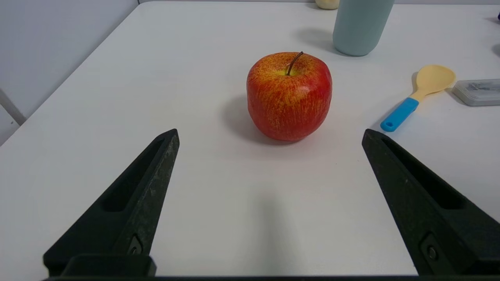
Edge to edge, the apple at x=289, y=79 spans 7.1 centimeters.
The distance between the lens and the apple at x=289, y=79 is 20.3 centimeters.
